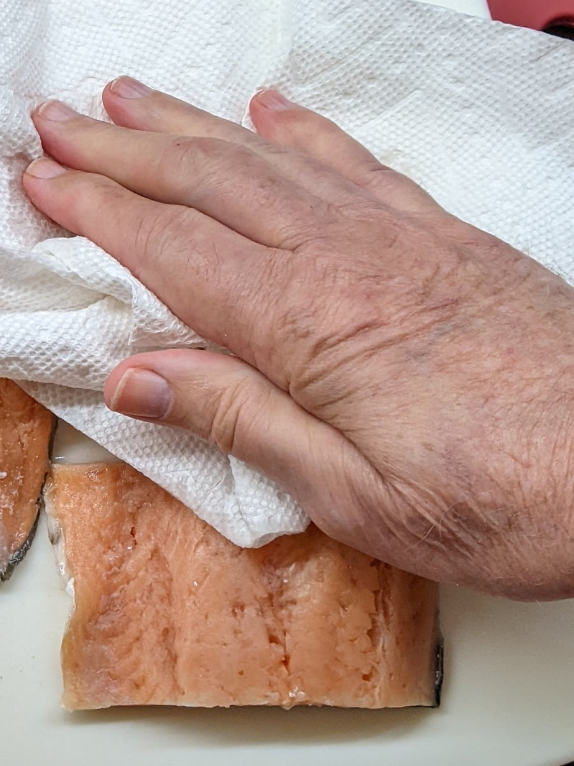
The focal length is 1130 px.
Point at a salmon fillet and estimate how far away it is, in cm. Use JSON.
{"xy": [226, 609], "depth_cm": 31.6}
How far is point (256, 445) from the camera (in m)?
0.29
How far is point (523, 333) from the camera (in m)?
0.29
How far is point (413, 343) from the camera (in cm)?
28.6
